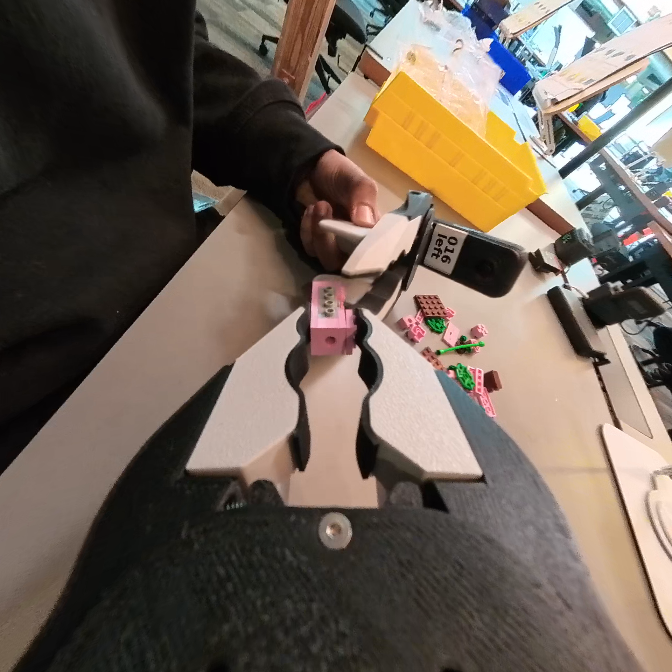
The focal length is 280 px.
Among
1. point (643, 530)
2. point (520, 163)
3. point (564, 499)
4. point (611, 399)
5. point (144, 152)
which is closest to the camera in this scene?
point (144, 152)

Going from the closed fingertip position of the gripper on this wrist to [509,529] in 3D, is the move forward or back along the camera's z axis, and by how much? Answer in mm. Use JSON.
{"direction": "back", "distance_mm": 99}

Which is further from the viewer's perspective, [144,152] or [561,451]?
[561,451]

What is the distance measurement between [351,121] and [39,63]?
0.458 meters

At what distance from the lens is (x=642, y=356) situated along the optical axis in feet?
7.977

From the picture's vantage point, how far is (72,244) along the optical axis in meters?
0.154

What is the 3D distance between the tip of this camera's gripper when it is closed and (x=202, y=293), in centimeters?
11.8

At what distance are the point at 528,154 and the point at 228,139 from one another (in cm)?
55.2

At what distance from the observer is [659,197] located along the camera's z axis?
181.4cm

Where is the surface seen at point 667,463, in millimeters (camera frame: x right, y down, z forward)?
(501, 193, 426)

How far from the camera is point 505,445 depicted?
6.9cm

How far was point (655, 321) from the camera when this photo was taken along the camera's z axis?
2.515m

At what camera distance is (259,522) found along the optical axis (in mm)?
51

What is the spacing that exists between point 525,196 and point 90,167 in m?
0.532

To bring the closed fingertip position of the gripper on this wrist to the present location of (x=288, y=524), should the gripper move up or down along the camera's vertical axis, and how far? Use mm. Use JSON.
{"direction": "down", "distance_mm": 48}

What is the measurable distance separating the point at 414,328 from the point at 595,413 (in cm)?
33.3

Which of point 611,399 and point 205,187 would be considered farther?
point 205,187

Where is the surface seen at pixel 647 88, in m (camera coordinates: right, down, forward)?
(4.214, -3.347, 3.816)

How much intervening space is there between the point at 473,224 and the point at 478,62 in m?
0.275

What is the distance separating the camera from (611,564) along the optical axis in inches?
11.01

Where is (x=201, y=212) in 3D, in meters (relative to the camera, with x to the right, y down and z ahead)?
(-0.131, -0.120, 0.275)

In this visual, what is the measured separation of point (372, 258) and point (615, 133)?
1.748 m

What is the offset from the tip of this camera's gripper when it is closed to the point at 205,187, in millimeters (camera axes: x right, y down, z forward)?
(-420, -466, 759)

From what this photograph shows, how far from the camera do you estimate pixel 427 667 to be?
3.7cm

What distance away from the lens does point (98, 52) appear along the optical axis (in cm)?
13.2

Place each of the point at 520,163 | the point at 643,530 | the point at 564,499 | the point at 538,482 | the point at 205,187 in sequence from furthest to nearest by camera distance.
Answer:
the point at 205,187 → the point at 520,163 → the point at 643,530 → the point at 564,499 → the point at 538,482

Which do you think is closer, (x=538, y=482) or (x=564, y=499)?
(x=538, y=482)
